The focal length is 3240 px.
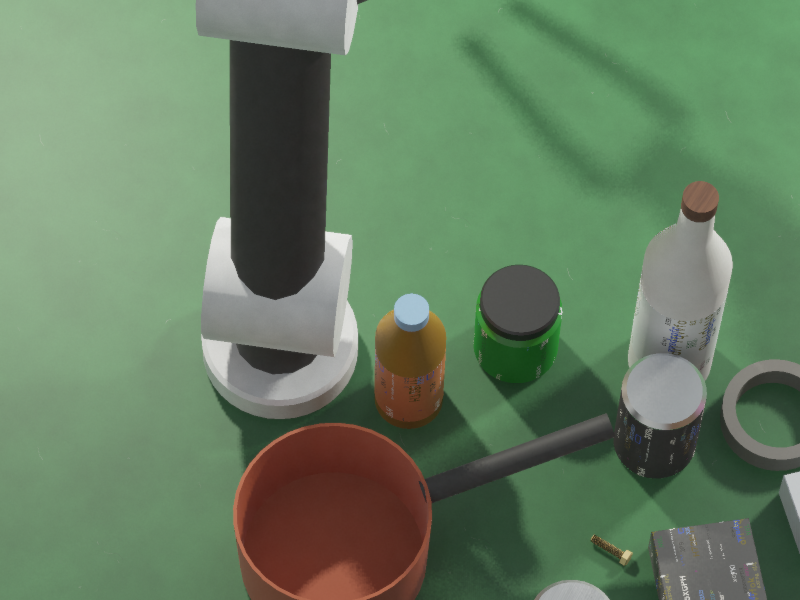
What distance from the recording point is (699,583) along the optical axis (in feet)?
9.18

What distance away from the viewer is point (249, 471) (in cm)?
278.0

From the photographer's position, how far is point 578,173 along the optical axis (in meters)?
3.03

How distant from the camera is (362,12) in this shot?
3108mm

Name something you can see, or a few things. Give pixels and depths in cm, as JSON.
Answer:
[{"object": "can", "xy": [659, 415], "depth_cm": 279.1}, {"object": "bolt", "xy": [612, 549], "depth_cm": 284.2}]

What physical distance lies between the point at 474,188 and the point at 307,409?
28.2 centimetres

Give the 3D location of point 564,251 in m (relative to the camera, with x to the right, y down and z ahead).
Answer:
(0.152, -0.045, 2.990)

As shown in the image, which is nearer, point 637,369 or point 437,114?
point 637,369

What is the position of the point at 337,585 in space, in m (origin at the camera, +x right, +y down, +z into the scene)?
(-0.055, 0.250, 2.829)

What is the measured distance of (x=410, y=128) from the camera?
10.003 ft

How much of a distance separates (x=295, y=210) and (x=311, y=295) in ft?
0.38

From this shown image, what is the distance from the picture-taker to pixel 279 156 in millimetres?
2625

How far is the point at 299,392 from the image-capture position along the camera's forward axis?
9.451ft

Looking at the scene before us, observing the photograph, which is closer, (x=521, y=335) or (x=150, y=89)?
(x=521, y=335)

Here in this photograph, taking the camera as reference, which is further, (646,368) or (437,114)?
(437,114)

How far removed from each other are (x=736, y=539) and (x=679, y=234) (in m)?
0.29

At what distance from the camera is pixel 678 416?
9.157 ft

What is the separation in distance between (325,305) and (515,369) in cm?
21.5
